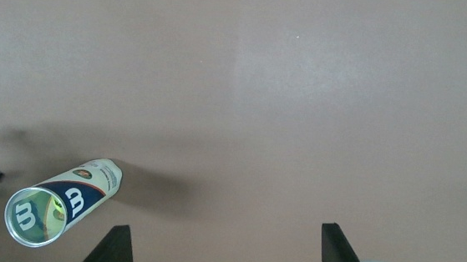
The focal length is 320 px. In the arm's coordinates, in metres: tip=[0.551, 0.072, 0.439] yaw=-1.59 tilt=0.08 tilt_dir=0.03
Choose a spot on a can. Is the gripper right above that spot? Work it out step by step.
Can: pixel (43, 210)
Spot straight below the gripper: (241, 136)
Error right in the image ≈ -0.285 m
Error up in the image ≈ -0.088 m
Image right, in the arm's axes = (cos(yaw), sin(yaw)) = (cos(-1.59), sin(-1.59)) = (-0.019, -1.000)
Image up, in the arm's axes = (-sin(yaw), cos(yaw)) = (1.000, -0.019)
Move = error right · image right + error up · image up = -0.285 · (-0.019, -1.000) + (-0.088) · (1.000, -0.019) = (-0.083, 0.287) m
Goal = tip + move = (0.551, 0.072) + (-0.083, 0.287) = (0.468, 0.359) m
Distance to move = √((-0.083)² + 0.287²) = 0.299 m
Lined up (within 0.02 m)? 0.299 ≥ 0.02, so no
